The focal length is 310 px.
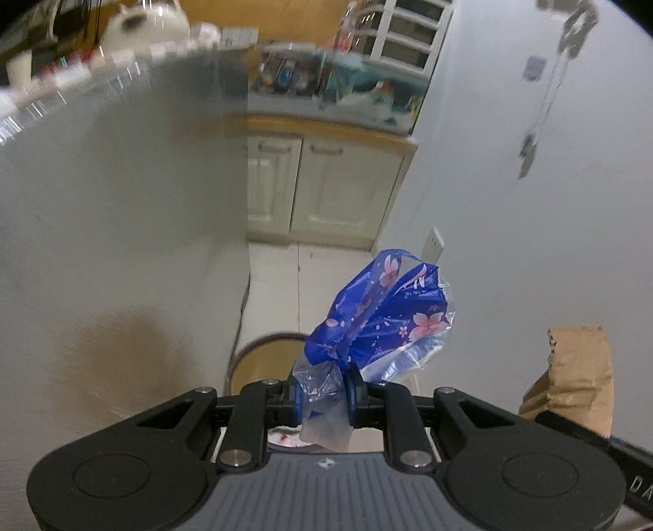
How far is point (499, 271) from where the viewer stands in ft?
1.742

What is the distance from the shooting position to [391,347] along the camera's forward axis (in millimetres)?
154

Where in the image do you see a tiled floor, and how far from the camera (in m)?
[278,286], 1.066 m

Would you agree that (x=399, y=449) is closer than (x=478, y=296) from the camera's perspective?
Yes

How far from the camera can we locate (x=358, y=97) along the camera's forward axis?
2.693ft

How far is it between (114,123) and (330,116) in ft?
2.717

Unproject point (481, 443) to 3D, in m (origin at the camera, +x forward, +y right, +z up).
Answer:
(0.061, 0.038, -0.035)

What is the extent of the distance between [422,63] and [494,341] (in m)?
0.854

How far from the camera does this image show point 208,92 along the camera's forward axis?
0.387 m

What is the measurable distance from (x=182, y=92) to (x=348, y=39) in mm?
905

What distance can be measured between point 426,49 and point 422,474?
1.073 m

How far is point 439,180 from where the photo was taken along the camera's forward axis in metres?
0.764

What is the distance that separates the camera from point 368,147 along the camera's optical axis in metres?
0.918

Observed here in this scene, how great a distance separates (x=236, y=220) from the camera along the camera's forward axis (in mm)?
789

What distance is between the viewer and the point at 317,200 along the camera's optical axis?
42.18 inches

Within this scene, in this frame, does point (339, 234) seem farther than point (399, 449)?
Yes

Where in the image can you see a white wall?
(531,204)

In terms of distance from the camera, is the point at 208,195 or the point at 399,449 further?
the point at 208,195

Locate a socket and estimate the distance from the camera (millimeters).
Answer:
[434, 244], 790 millimeters

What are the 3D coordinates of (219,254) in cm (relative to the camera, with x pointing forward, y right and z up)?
(63.3, -23.2, 9.5)
